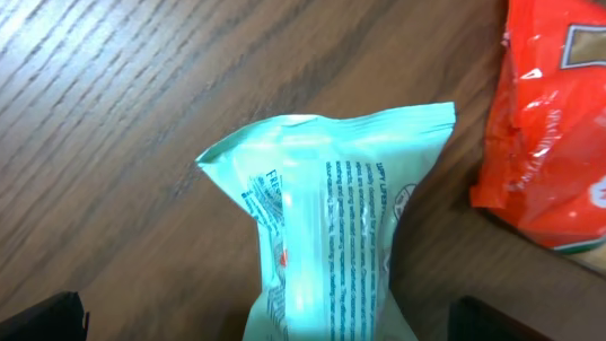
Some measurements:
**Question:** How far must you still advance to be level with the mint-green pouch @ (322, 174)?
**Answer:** 3.1 cm or so.

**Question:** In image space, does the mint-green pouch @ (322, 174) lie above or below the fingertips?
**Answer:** In the photo, the mint-green pouch @ (322, 174) is above the fingertips.

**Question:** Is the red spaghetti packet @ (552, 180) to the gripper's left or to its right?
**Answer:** Right, that's it.

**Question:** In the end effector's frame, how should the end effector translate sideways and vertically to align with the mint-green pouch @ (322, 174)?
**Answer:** In the gripper's frame, pointing the fingers straight at the mint-green pouch @ (322, 174) calls for a shift of 1.7 cm right and 2.6 cm up.

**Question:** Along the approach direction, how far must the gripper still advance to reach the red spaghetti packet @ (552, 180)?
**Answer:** About 4.5 cm along the axis.

